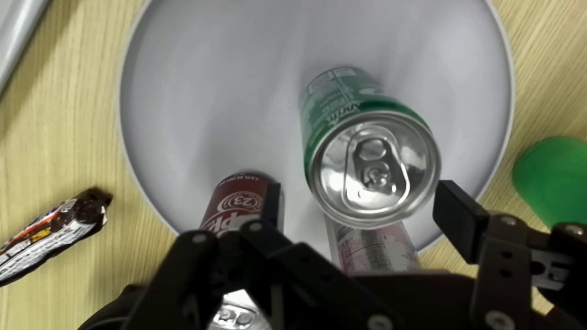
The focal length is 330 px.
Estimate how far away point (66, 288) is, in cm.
30.9
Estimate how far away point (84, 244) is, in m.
0.287
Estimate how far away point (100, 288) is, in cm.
31.0
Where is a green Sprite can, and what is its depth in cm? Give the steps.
Pixel: (372, 155)
Opposite edges: (306, 179), (416, 113)
Size in pixels = √((416 - 306)² + (179 - 113)²) = 128 px
True size ≈ 5.4 cm
Depth = focal length × true size / size in pixels = 330 × 5.4 / 128 = 13.9 cm
